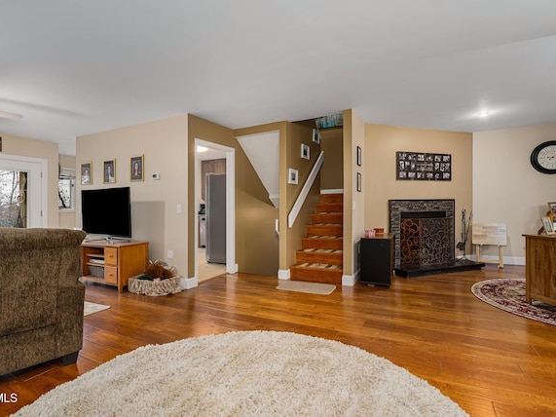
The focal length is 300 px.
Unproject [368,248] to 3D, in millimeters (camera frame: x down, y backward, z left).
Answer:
(547, -4006, -1228)

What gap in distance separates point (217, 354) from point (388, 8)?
261 centimetres

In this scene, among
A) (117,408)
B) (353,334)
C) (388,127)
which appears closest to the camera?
(117,408)

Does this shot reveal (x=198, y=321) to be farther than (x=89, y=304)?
No

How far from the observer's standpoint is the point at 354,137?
410 cm

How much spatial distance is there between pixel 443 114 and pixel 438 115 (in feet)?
0.22

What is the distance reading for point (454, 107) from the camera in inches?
157

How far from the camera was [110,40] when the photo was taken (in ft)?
7.48

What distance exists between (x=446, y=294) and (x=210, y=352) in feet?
9.59

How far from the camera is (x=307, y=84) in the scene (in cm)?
315

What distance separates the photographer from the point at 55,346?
1.93 metres

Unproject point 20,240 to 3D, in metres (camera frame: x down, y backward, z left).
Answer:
(0.19, -1.74, 1.51)

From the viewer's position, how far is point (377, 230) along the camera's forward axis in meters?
4.55

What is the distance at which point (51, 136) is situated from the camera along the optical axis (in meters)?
5.22

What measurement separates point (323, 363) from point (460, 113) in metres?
4.04

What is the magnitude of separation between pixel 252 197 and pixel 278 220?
0.78 meters

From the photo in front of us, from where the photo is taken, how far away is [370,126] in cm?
495

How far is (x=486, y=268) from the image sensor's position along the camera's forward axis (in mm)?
4962

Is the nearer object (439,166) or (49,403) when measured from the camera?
(49,403)

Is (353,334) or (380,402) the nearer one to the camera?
(380,402)

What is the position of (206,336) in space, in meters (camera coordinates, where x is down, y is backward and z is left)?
(1.04, -2.39, 0.57)

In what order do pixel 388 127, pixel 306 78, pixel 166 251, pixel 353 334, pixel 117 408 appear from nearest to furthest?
pixel 117 408, pixel 353 334, pixel 306 78, pixel 166 251, pixel 388 127

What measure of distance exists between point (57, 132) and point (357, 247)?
5195 mm
